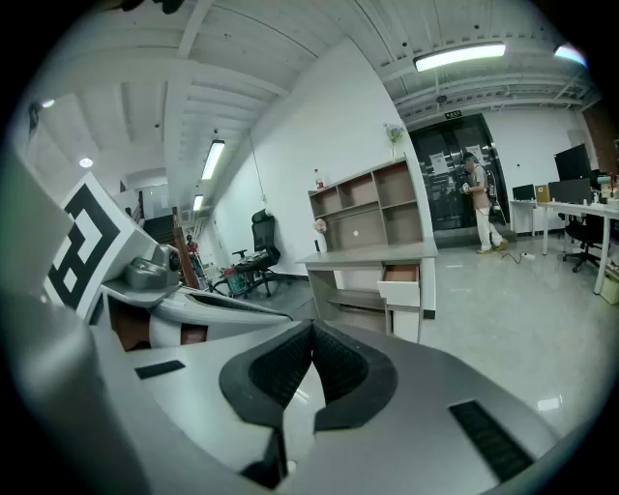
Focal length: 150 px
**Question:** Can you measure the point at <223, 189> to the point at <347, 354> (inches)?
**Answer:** I'd say 162.5 inches.

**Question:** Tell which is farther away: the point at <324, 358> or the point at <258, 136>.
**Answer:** The point at <258, 136> is deeper.

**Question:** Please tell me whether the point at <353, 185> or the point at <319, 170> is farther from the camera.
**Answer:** Probably the point at <319, 170>.

